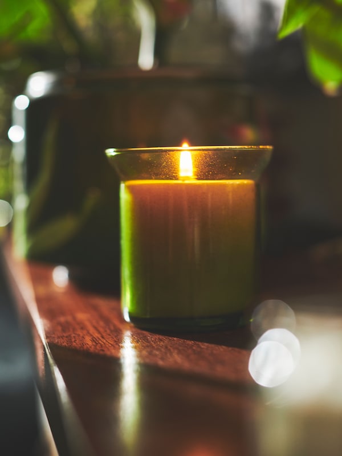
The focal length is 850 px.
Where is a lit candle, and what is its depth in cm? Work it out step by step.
Position in the image: (188, 249)
Edge pixels: (179, 326), (193, 148)
Span in pixels = sqrt((193 - 179)^2 + (326 - 148)^2) = 179 px
Actual span: about 9.1 cm
Depth = focal length * actual span / span in pixels = 850 * 9.1 / 179 = 43.2 cm
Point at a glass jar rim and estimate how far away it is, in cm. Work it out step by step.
Position in the image: (181, 148)
Edge pixels: (105, 151), (272, 147)
Span in pixels = sqrt((272 - 105)^2 + (151 - 147)^2) = 167 px
Actual span: about 8.2 cm
Depth = focal length * actual span / span in pixels = 850 * 8.2 / 167 = 41.7 cm
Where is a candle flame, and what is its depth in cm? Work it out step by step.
Position in the image: (186, 162)
Edge pixels: (184, 142), (186, 176)
Span in pixels = sqrt((186 - 184)^2 + (176 - 142)^2) = 34 px
Actual span: about 1.7 cm
Depth = focal length * actual span / span in pixels = 850 * 1.7 / 34 = 42.5 cm
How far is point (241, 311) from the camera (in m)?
0.443
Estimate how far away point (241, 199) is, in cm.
44.1
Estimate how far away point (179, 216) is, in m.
0.430
